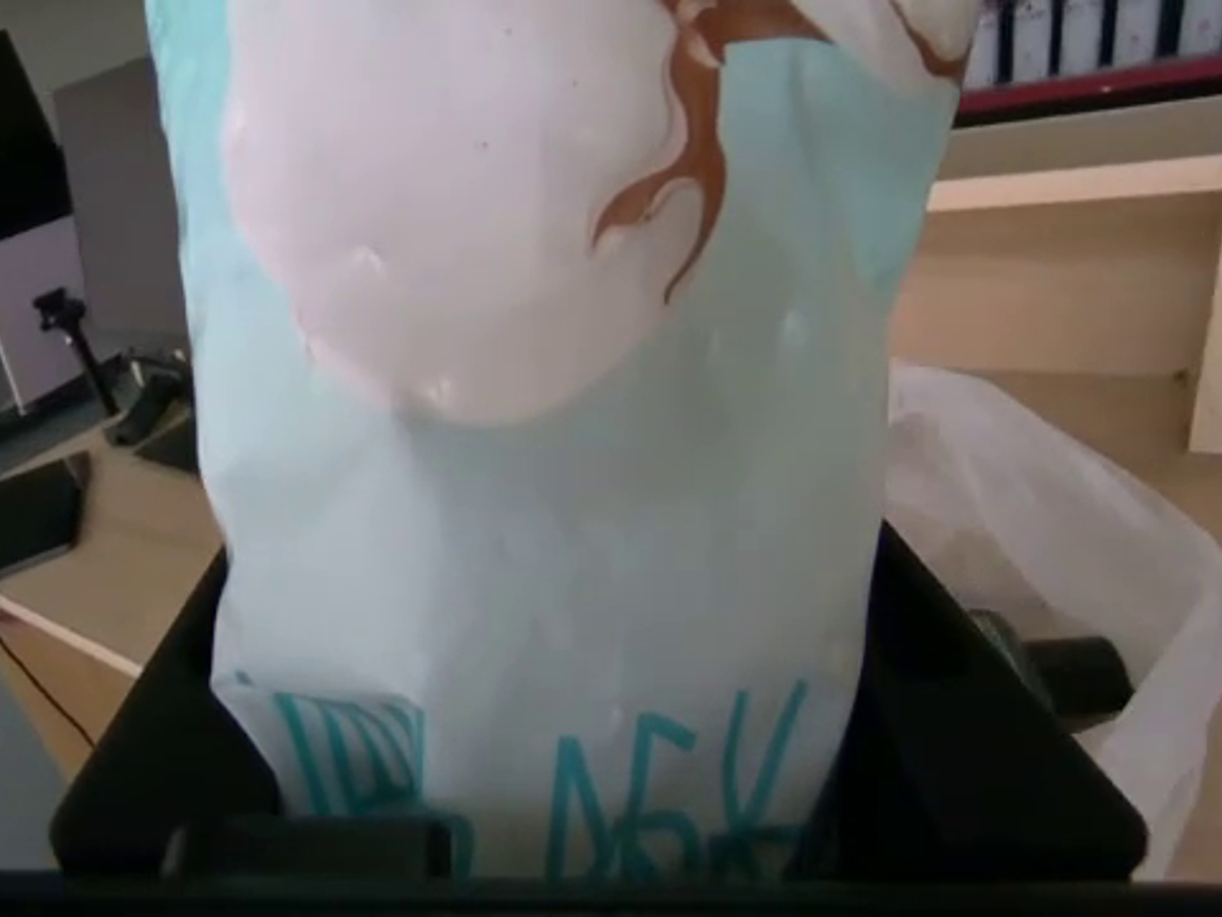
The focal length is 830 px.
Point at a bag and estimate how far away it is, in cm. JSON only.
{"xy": [1065, 548], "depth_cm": 34.7}
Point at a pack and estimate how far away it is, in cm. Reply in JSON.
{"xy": [543, 434], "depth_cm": 6.1}
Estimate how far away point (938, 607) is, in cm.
8.4
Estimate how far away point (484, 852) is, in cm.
7.3
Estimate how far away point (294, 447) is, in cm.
6.6
